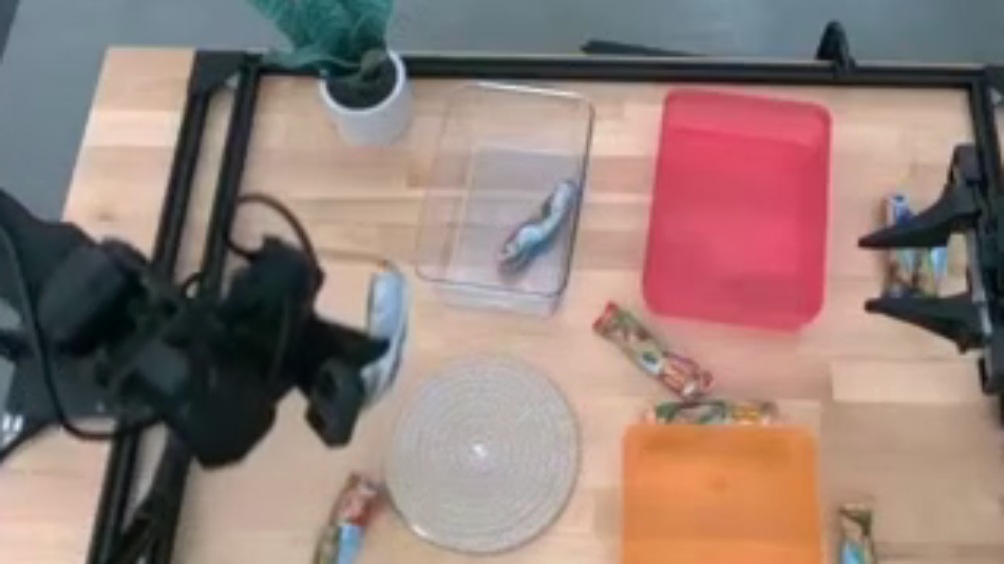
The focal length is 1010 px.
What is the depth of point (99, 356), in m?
0.67
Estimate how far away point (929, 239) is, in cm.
77.2
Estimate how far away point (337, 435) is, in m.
0.69
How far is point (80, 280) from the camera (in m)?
0.61
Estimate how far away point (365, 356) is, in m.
0.78
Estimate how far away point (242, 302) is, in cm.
71.6
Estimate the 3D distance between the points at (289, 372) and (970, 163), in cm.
51.8
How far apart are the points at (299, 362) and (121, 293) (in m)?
0.14
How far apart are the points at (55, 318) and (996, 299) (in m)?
0.62
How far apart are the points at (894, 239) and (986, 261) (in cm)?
6.9
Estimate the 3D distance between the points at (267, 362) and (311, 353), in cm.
3.3
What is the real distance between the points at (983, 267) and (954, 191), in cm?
6.1
